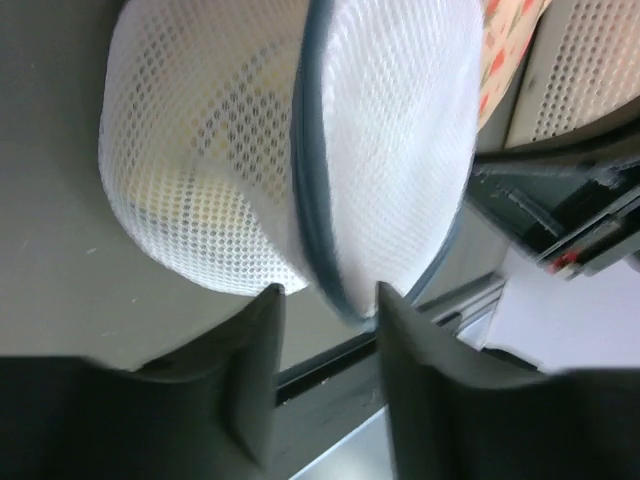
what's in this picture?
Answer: A white mesh bag with blue-grey edging and something pale yellow inside, seen just beyond a dark gripper.
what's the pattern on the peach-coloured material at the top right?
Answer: It has reddish-orange shapes scattered over a pale peach background.
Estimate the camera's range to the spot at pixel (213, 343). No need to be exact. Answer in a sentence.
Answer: The z-distance from the camera to the spot at pixel (213, 343) is 3 inches.
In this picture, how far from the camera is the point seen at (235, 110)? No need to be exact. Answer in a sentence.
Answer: The depth at the point seen at (235, 110) is 5 inches.
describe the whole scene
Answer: A white mesh bag with blue-grey trim fills the upper middle of the view, over a plain grey surface, and something pale yellow shows through the mesh. Two dark, blurry gripper fingers come in from the bottom. On the right there's a black object with a bit of red on it, a beige surface with rows of small holes and a strip of peach patterned material.
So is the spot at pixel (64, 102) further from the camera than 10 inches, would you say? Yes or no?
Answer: no
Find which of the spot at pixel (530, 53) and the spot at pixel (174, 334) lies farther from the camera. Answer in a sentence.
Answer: Between the spot at pixel (530, 53) and the spot at pixel (174, 334), the more distant from the lens is the spot at pixel (530, 53).
